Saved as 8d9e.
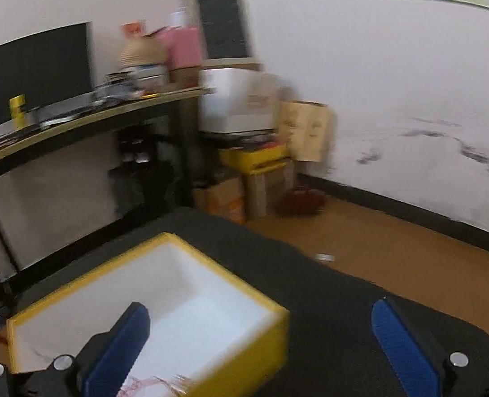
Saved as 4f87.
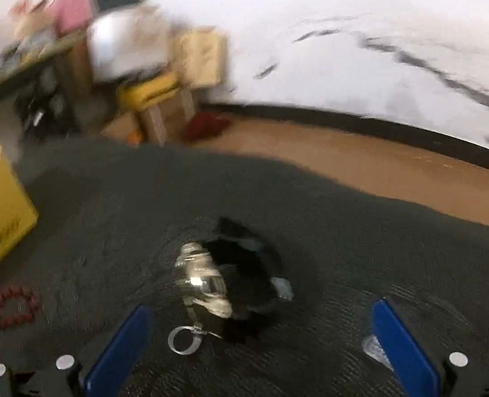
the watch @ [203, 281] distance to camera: 13.3 centimetres
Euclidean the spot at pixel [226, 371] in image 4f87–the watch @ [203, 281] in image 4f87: 5.5 centimetres
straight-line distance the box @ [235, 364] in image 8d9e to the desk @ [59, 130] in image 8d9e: 80.8 centimetres
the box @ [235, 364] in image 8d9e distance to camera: 23.8 centimetres
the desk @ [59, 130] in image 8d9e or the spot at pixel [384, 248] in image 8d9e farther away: The spot at pixel [384, 248] in image 8d9e
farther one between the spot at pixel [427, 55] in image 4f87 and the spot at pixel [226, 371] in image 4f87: The spot at pixel [427, 55] in image 4f87
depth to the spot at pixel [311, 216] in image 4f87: 22.4 centimetres
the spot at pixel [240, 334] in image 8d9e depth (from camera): 36.3 centimetres
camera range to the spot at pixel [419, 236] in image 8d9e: 124.0 centimetres
